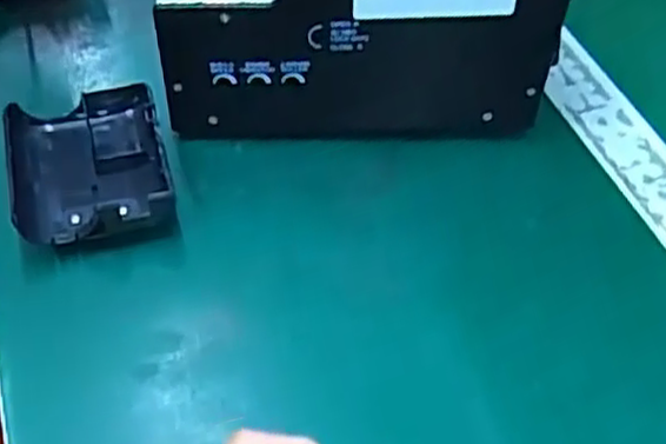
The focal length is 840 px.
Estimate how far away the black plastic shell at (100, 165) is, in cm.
39.3
